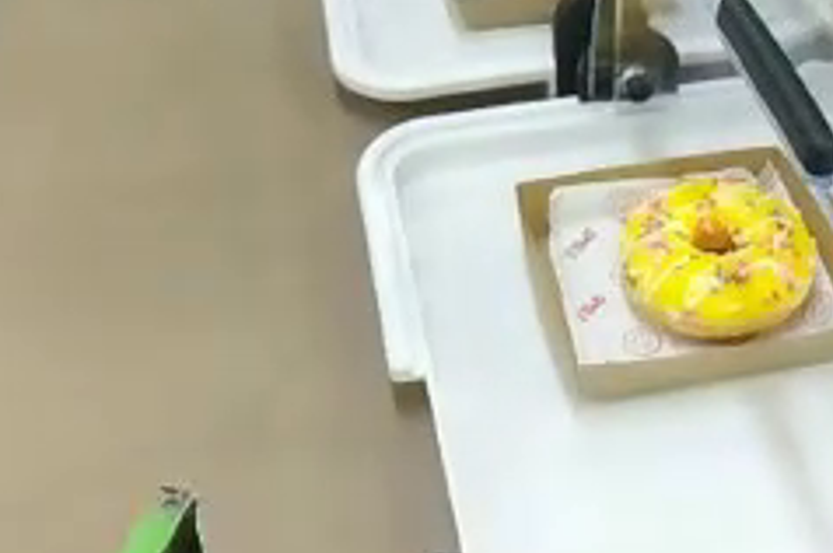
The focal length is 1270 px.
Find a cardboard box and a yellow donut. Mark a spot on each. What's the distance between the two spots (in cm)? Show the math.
Cardboard box: pixel (785, 348), depth ≈ 56.6 cm
Yellow donut: pixel (722, 253), depth ≈ 60.4 cm
Gap in the image plane ≈ 4.7 cm
Depth gap = 60.4 - 56.6 = 3.8 cm
Distance = sqrt(gap in the image plane^2 + depth gap^2) = sqrt(4.7^2 + 3.8^2) = 6.0 cm
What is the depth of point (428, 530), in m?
0.528
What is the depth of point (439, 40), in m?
0.787
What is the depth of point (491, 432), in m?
0.556
